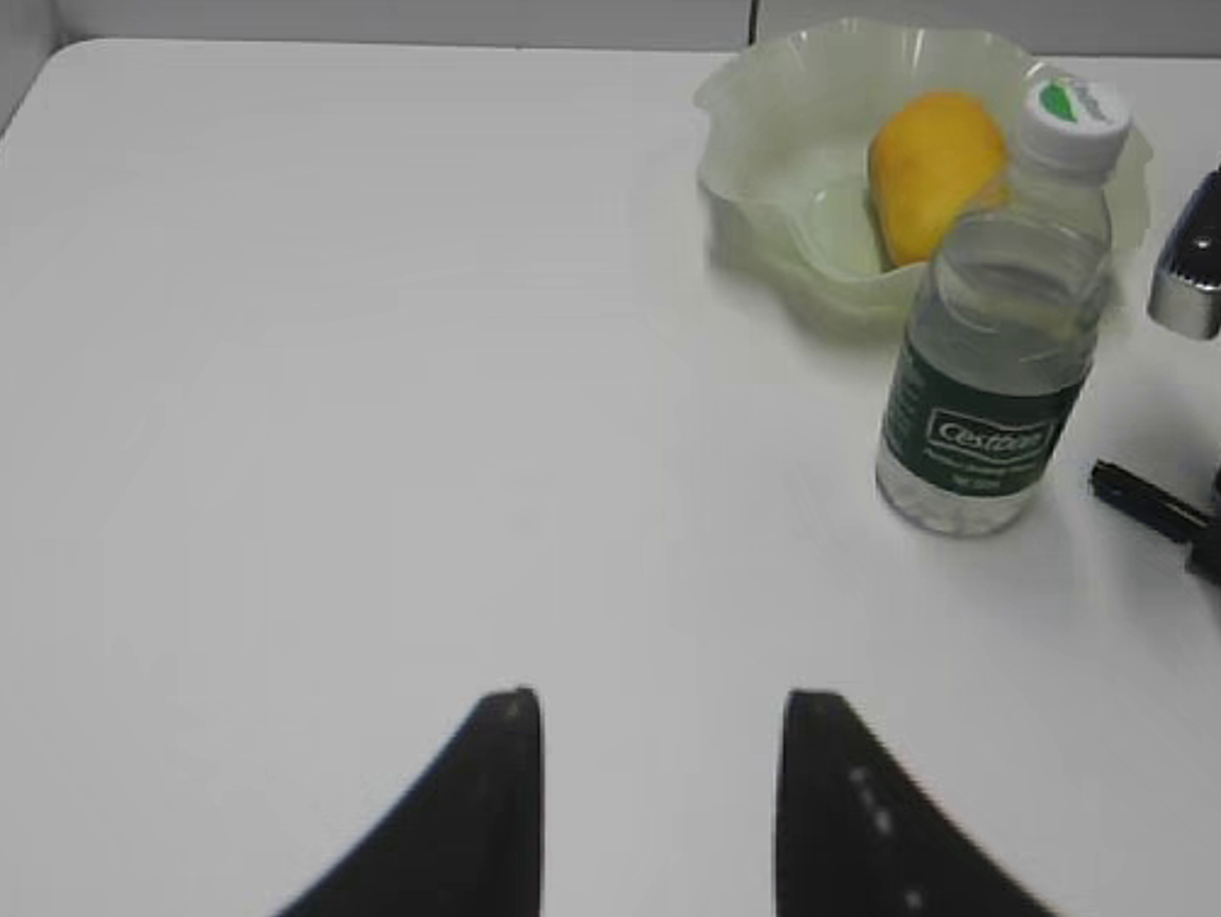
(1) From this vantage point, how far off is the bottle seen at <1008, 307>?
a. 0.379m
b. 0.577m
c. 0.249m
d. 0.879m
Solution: a
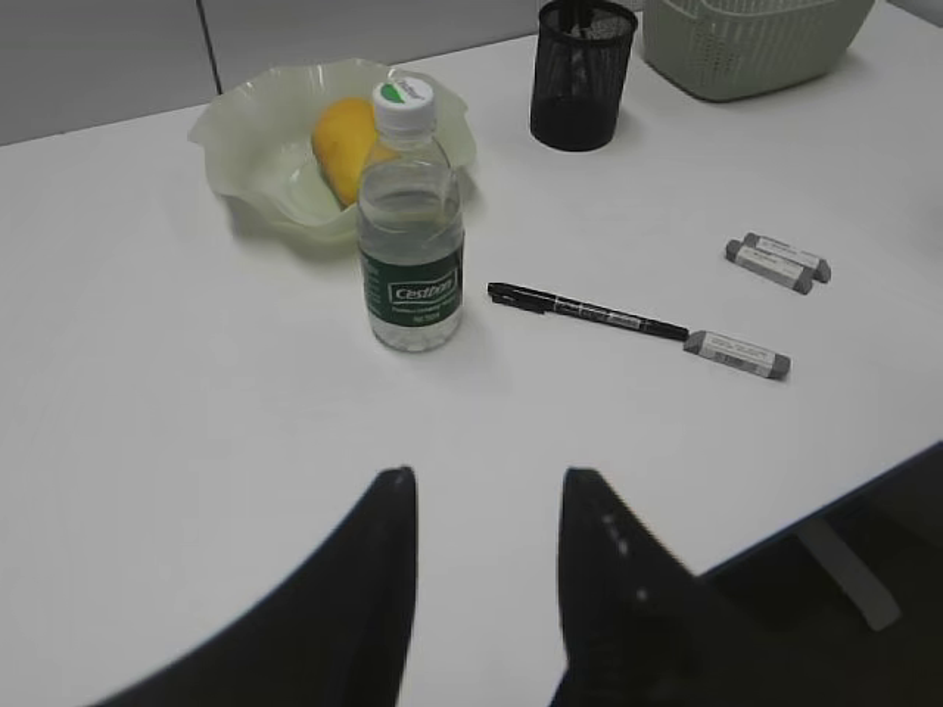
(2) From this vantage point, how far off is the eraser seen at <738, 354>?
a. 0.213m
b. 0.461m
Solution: b
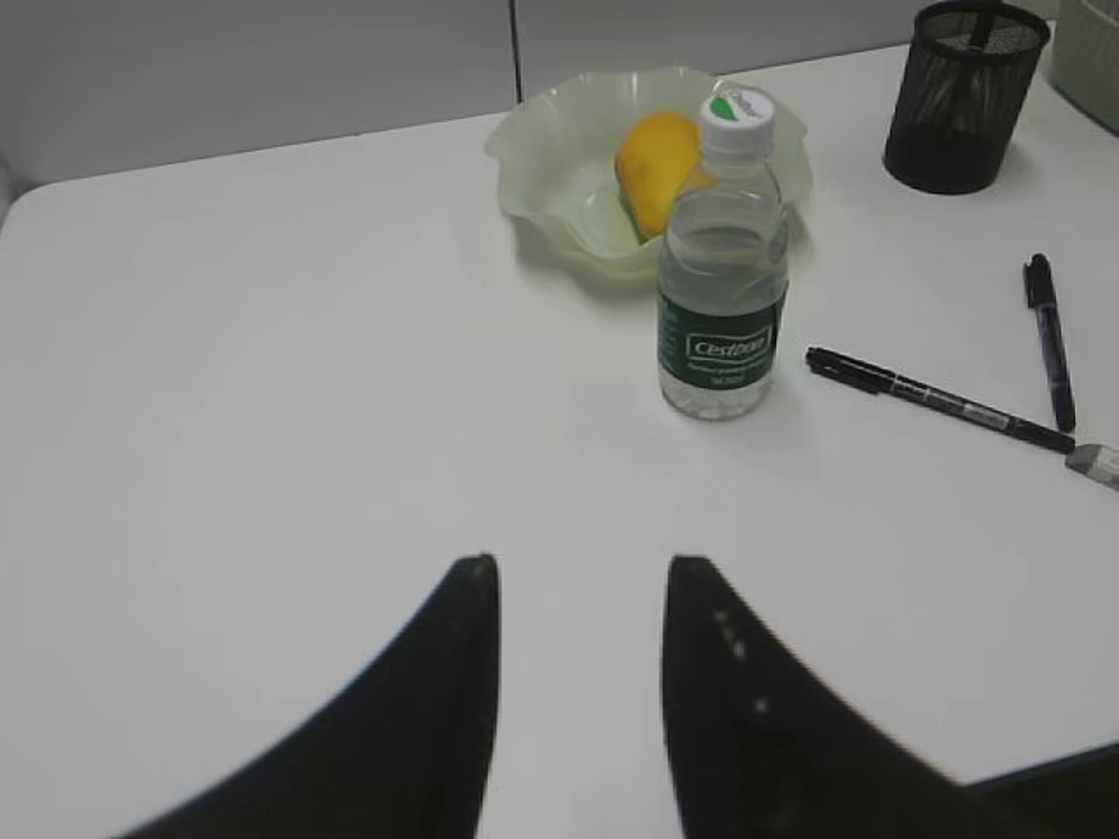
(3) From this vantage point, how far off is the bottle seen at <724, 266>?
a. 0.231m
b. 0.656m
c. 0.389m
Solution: c
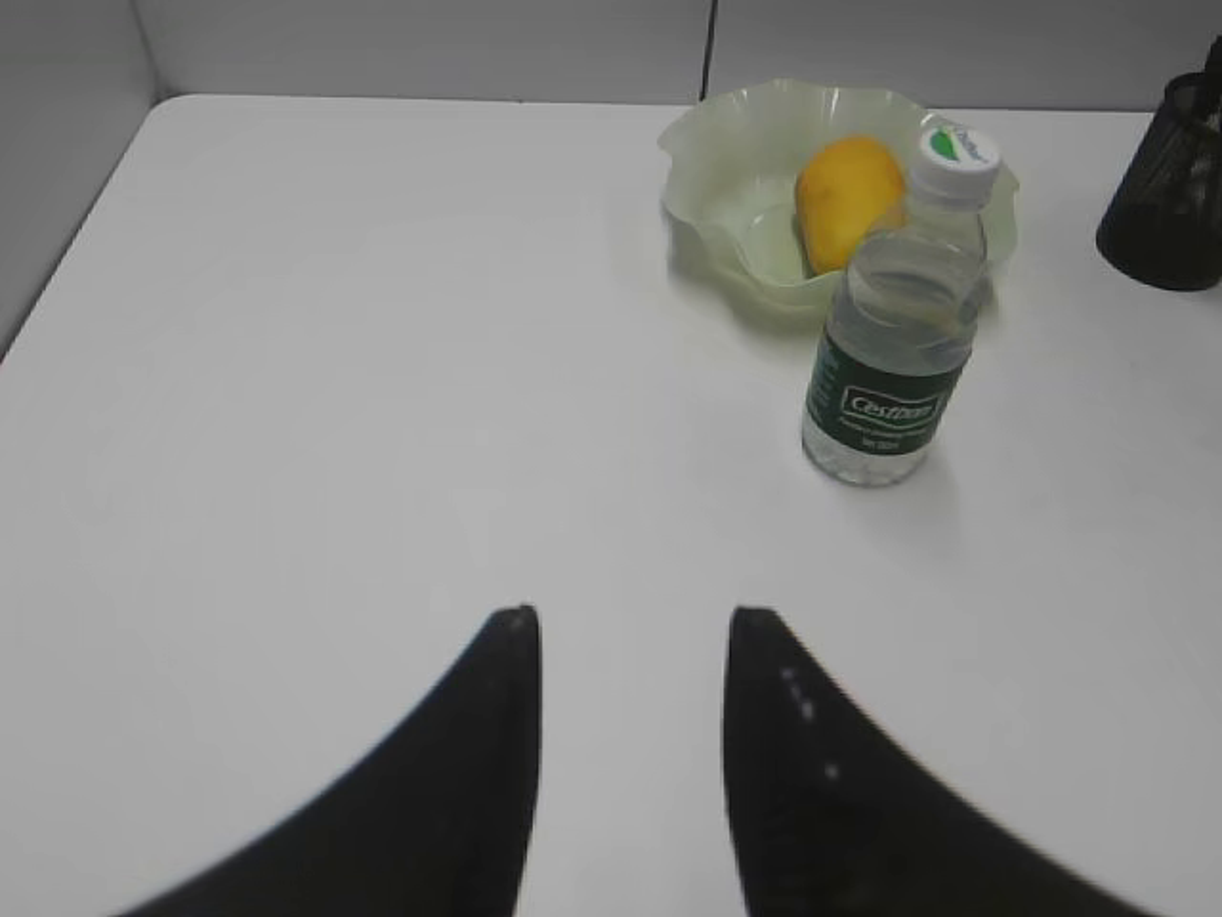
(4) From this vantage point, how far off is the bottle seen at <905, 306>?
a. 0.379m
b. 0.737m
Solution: a
